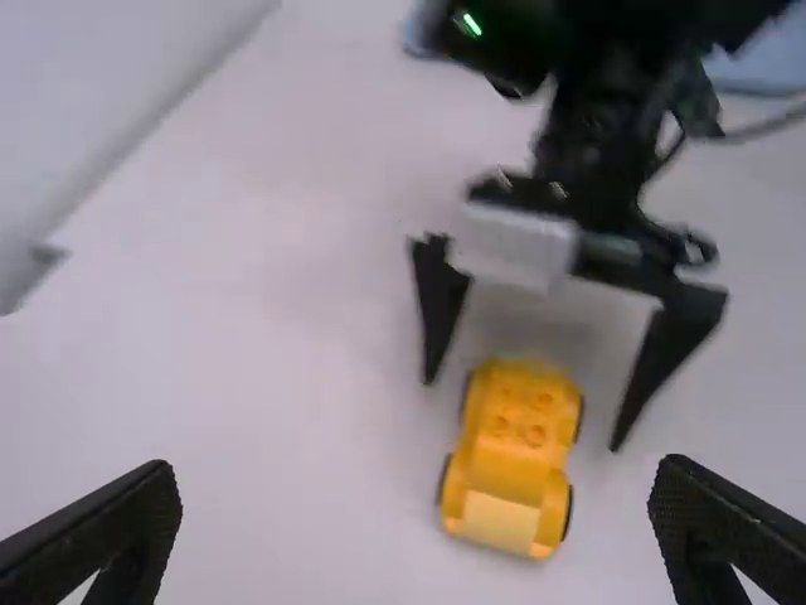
How far across, left or right, is the dark wheel at (569, 513) from the jaws in cm?
right 7.6
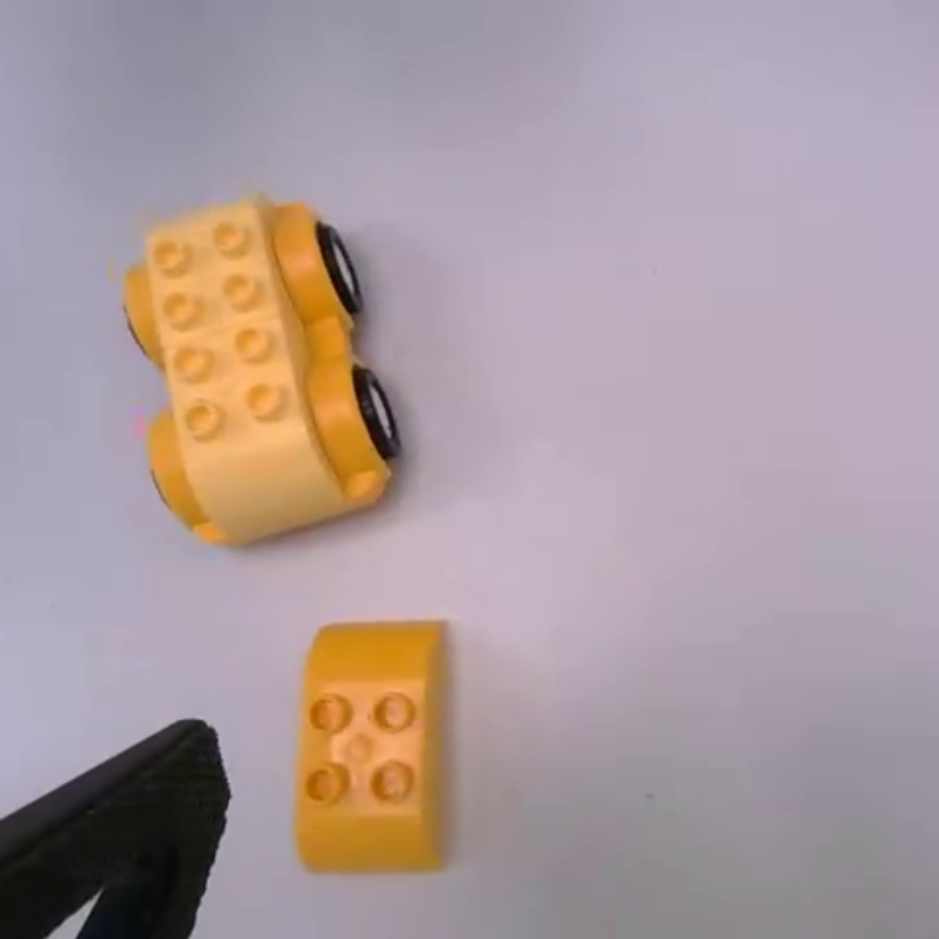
How far across, left or right, is the small yellow block at (368, 767) from the jaws in cm?
left 5.2
